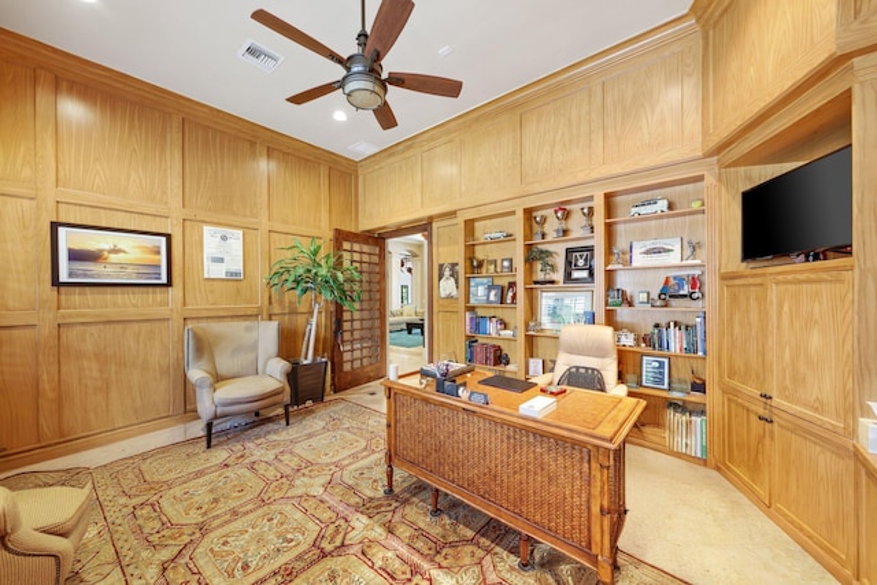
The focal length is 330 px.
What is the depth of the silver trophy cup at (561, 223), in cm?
342.6
